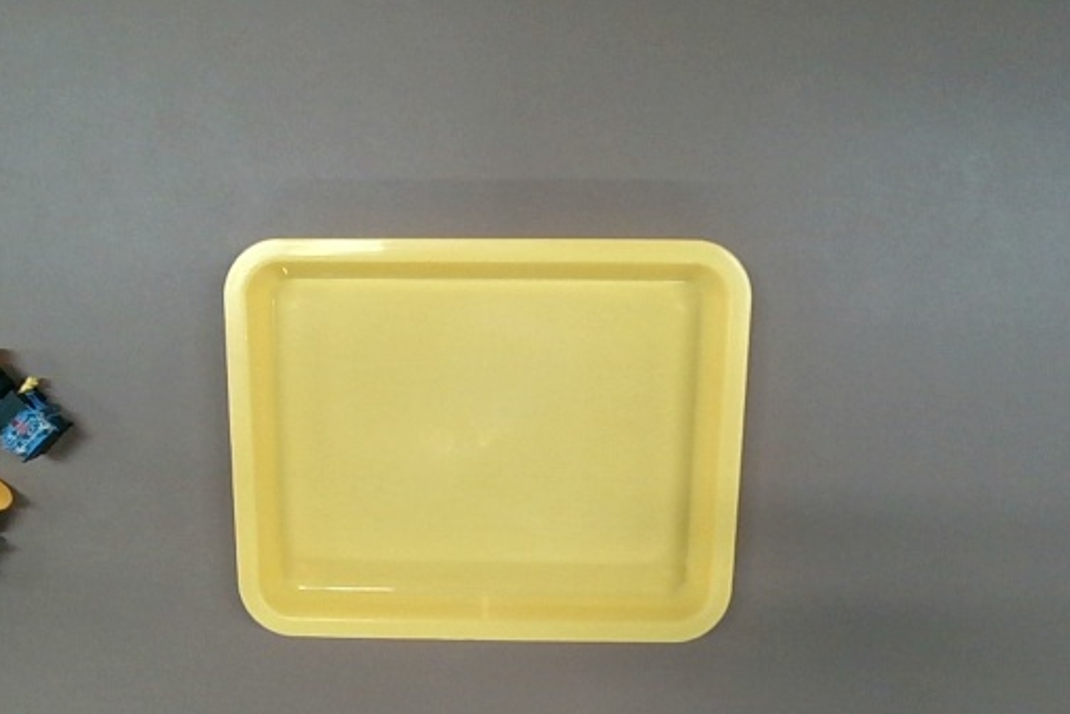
Question: teleop here, will the yellow tray at (486, 429) fit between the pads at 62 cm open?
Answer: Yes.

